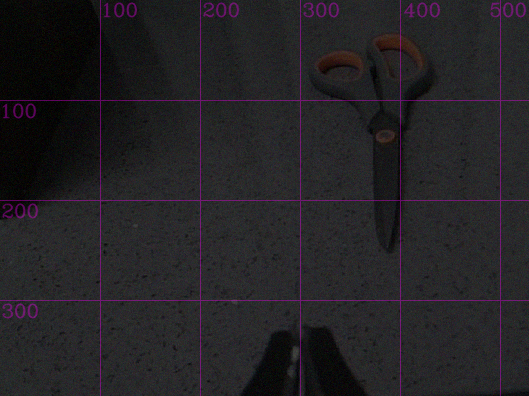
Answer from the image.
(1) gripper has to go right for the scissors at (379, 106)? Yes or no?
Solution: yes
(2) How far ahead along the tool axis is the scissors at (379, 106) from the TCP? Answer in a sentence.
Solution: Along where the gripper points, the separation between its tips and the scissors at (379, 106) is 0.246 m.
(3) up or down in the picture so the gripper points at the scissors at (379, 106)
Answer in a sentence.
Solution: The gripper, to aim squarely at the scissors at (379, 106), must move in the image up.
